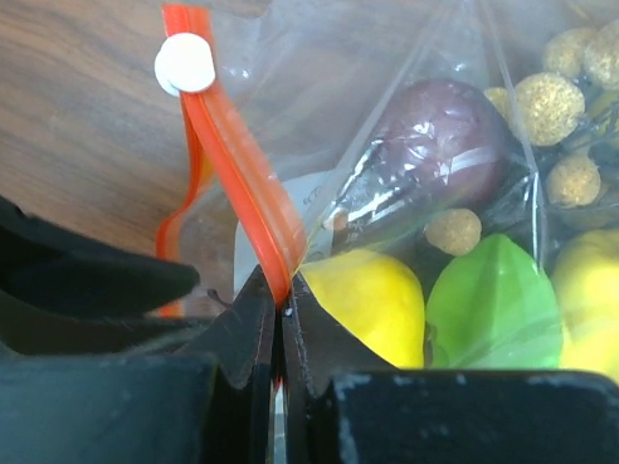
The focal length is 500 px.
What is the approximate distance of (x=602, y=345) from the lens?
0.699 ft

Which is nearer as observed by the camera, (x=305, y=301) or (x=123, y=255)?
(x=305, y=301)

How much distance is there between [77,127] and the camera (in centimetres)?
27.9

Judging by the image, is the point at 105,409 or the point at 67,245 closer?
the point at 105,409

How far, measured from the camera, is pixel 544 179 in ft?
0.783

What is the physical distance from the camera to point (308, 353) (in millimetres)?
82

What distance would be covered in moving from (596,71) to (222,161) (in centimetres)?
18.8

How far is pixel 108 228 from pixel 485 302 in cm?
21.2

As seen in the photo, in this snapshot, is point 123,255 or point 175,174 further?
point 175,174

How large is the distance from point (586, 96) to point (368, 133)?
101 mm

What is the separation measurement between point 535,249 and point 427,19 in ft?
0.403

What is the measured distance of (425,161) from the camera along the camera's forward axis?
0.242 m

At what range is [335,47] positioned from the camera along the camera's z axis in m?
0.253

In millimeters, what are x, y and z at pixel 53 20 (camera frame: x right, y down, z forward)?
(-145, -119, 266)

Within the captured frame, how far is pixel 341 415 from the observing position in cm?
3.3

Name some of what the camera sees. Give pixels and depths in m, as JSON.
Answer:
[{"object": "zipper strip", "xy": [242, 201], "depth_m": 0.115}]

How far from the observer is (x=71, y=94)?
0.901ft

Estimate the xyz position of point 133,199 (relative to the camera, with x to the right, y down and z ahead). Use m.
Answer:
(-0.103, -0.019, 0.285)
